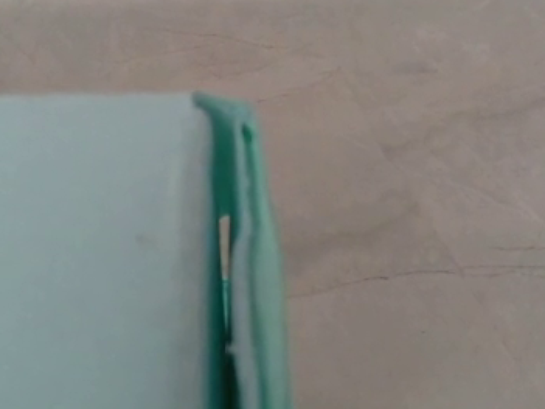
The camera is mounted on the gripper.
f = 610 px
Looking through the camera, the spot at column 426, row 173 is about 20.8 cm away.
The range from the camera to the spot at column 311, row 6 is 24.0 cm.
From the lens, the spot at column 384, row 212 is about 20.5 cm away.
Looking through the camera, the spot at column 516, row 218 is about 19.8 cm away.
Straight-line distance, the spot at column 384, row 212 to the spot at column 424, row 188: 1.5 cm.
In this image, the depth of the spot at column 514, row 58 is roughly 21.9 cm.
